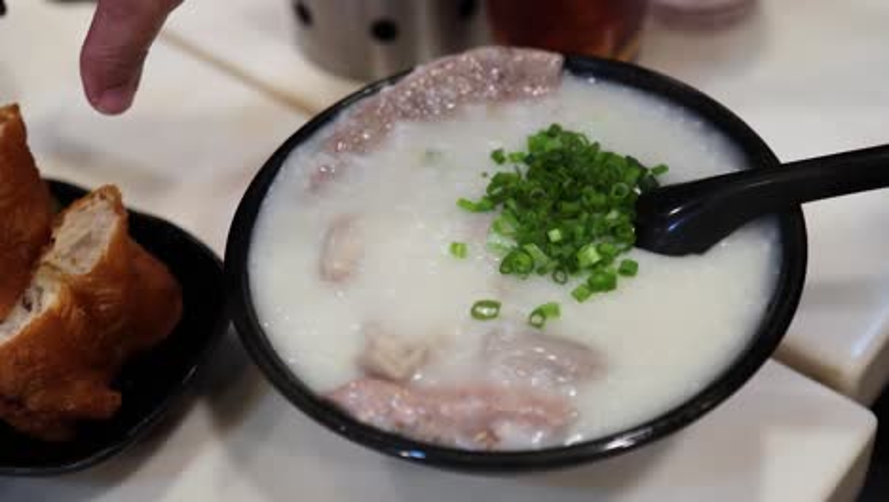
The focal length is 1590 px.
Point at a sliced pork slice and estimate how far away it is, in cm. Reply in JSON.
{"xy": [458, 413], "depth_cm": 48.6}
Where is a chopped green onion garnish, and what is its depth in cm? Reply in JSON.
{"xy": [565, 210], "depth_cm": 53.5}
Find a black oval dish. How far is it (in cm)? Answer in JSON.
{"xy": [546, 455], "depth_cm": 46.7}
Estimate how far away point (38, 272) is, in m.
0.563
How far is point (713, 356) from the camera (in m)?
0.498
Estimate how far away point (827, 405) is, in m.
0.554
